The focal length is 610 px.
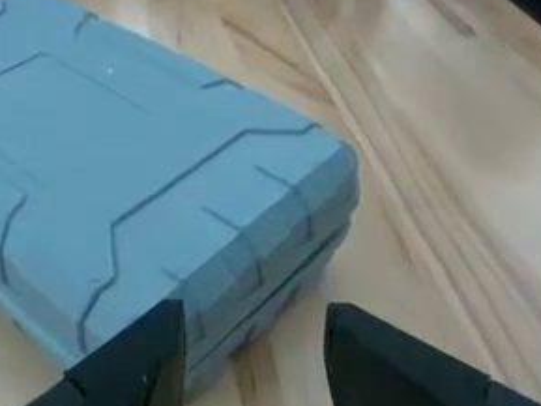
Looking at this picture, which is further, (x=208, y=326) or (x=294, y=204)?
(x=294, y=204)

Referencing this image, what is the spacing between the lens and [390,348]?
85mm

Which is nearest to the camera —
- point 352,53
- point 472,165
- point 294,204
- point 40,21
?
point 294,204

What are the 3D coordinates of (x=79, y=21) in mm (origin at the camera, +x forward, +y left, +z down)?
(263, 85, -80)

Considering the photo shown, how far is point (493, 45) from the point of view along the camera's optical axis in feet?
1.460

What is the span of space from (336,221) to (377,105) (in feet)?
0.521

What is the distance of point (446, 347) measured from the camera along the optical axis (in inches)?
9.13

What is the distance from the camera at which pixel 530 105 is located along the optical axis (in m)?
0.386

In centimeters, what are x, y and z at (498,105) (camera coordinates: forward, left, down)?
(37.9, -13.5, -5.8)

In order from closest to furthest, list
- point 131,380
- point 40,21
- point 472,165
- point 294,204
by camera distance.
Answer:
1. point 131,380
2. point 294,204
3. point 40,21
4. point 472,165

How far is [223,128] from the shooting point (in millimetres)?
215

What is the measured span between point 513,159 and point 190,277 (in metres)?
0.229

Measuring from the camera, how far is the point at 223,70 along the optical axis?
0.371m

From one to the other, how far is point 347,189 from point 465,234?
0.300 feet

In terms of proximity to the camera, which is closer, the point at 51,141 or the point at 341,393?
the point at 341,393

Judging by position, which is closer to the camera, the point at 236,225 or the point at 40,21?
the point at 236,225

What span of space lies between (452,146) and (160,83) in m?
0.176

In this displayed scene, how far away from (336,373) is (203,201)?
97mm

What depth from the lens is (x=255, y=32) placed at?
0.415 meters

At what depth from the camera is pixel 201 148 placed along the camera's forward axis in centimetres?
20.5

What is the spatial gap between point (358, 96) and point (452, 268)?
0.457ft

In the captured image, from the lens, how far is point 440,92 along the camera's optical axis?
0.382m

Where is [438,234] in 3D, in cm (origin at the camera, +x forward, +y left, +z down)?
(28.1, -7.5, 1.5)
